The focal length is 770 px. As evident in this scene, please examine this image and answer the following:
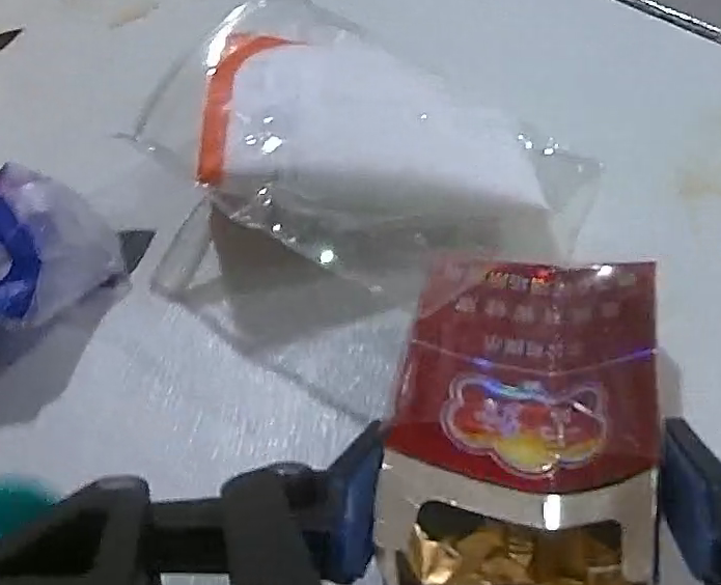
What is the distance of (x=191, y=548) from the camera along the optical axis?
94 mm

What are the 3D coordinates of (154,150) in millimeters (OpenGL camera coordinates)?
(-79, 51, -280)

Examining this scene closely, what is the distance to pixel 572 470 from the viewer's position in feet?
0.376

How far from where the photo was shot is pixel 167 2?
0.388 meters

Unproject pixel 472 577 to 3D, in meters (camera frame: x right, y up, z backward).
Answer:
(0.017, -0.046, -0.119)

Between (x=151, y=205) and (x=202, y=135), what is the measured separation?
6.6 centimetres

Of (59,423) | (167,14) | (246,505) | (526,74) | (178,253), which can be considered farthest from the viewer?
(167,14)

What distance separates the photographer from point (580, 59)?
0.954ft

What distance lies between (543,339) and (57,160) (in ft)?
0.744

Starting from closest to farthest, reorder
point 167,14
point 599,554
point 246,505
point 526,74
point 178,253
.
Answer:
point 246,505
point 599,554
point 178,253
point 526,74
point 167,14

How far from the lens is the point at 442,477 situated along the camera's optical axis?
120mm

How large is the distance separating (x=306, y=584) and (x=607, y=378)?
2.86 inches

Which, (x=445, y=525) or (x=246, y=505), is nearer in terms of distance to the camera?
(x=246, y=505)

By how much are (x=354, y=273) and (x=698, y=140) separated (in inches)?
5.13

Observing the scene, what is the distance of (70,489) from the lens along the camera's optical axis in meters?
0.180

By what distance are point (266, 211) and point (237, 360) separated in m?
0.040

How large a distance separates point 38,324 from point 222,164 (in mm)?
70

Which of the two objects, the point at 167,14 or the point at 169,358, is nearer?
the point at 169,358

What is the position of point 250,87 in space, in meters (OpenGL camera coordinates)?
(-0.031, 0.054, -0.201)

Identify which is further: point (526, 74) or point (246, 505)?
point (526, 74)

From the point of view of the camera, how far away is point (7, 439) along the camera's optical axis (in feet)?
0.634

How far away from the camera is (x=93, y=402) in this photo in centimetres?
19.9

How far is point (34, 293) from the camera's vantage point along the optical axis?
7.93 inches
